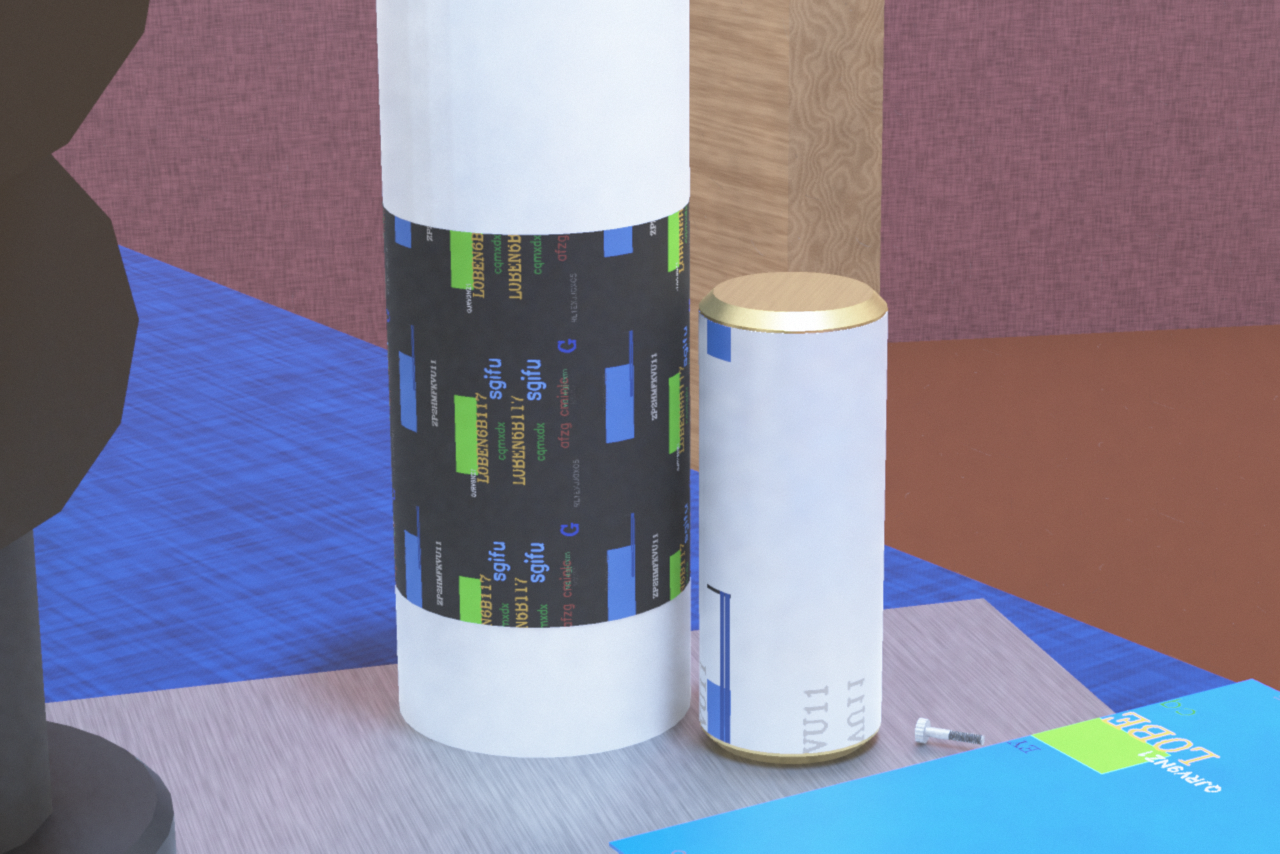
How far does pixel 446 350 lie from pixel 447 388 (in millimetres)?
11

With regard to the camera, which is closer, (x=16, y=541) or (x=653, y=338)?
(x=16, y=541)

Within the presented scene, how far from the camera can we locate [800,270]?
7.674ft

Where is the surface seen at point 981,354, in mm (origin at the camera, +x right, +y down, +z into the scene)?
(388, -82, 3540)

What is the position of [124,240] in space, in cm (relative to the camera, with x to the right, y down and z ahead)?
(-56.8, -20.5, 342.8)

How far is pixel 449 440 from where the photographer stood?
0.88m

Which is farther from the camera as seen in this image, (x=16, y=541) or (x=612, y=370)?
(x=612, y=370)

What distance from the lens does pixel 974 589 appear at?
1036 mm

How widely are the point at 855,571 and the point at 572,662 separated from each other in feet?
0.28

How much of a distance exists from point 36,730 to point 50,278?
12.8 cm

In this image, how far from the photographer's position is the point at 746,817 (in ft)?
2.56

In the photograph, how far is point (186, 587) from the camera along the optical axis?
1044 mm

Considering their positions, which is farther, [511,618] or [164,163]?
[164,163]

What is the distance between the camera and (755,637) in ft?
2.88

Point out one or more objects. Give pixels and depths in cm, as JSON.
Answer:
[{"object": "can", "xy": [791, 515], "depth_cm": 86.6}]

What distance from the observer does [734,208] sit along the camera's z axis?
2369 millimetres

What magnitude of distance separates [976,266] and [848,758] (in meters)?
2.72

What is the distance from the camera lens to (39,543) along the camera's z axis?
1.09 metres
